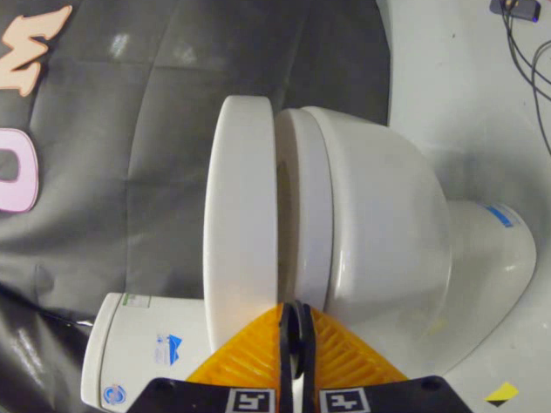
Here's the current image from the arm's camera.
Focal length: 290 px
Input: camera-to-spot at (118, 141) minus camera-to-spot at (344, 265) in cm?
Output: 45.4 centimeters.
Input: camera-to-spot at (119, 230) minus camera-to-spot at (167, 334) in cm?
Output: 23.5 centimeters.
Input: camera-to-spot at (193, 287) minus camera-to-spot at (135, 103) in cm?
Output: 15.2 centimeters.
Input: Roughly how far is the spot at (135, 103) from the spot at (241, 63) in the actual scene in cm?
Output: 27.2 centimeters.
Input: Estimate depth: the spot at (241, 63). In cm, please.
Output: 59.6 centimeters.
Input: Quick check: how far is the spot at (193, 287) from the spot at (344, 265) in cm?
Output: 68.0 centimeters.
